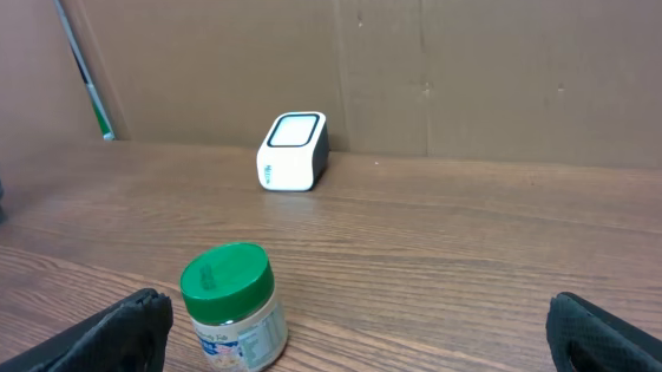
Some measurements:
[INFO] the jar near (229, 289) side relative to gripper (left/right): Left.
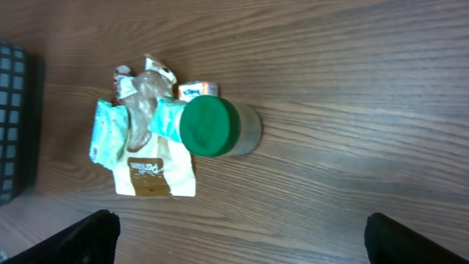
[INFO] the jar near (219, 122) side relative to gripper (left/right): Left.
